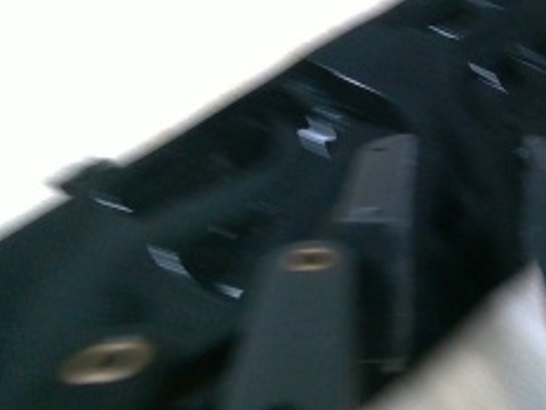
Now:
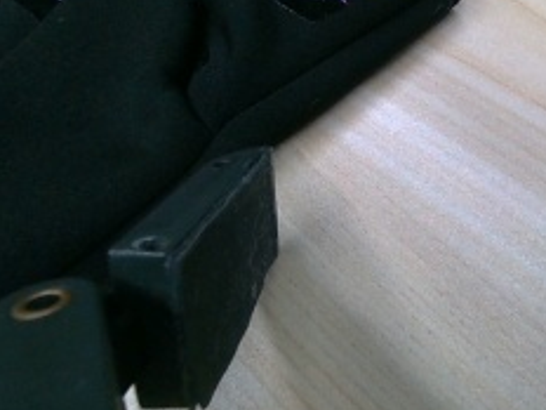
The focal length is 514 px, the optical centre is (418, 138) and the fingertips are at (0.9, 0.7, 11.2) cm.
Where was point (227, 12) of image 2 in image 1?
[479, 169]
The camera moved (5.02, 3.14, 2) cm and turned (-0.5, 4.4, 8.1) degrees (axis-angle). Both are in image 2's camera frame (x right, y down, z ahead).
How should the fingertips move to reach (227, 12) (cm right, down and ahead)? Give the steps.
Match in image 1: (479, 169)
Lens distortion: small
Without the rotation = (479, 169) rotated by (0.5, -4.4, -8.1) degrees = (443, 158)
Parallax in x = 443 - 227 = 216 px
Pixels from centre = 443 - 418 = 25 px
Depth = (focal length × move right - pixels from centre × move ahead) / parallax = (514 × 5.02 - 25 × 2) / 216 = (2580.28 - 50) / 216 = 2530.28 / 216 = 11.7 cm
Right of the camera = (x - centre x) × depth / focal length = (227 - 418) × 11.7 / 514 = -4.3 cm
Down from the camera = (y - centre y) × depth / focal length = (12 - 138) × 11.7 / 514 = -2.9 cm
Offset = (right, down, depth) - fingertips = (-4.3, -2.9, 11.7) - (0.9, 0.7, 11.2) = (-5.2, -3.6, 0.5) cm
Between the fingers? no
